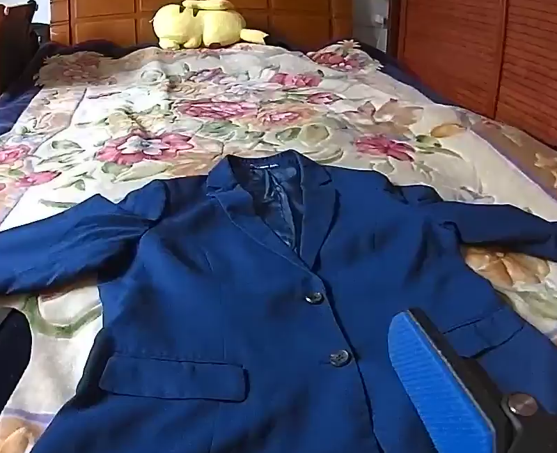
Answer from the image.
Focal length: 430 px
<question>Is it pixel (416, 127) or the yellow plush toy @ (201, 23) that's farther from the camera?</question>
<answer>yellow plush toy @ (201, 23)</answer>
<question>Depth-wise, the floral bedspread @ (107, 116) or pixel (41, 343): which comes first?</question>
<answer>pixel (41, 343)</answer>
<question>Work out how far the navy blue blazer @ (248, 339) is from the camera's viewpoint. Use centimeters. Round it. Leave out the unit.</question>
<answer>41</answer>
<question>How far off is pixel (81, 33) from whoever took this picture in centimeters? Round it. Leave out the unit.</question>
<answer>164</answer>
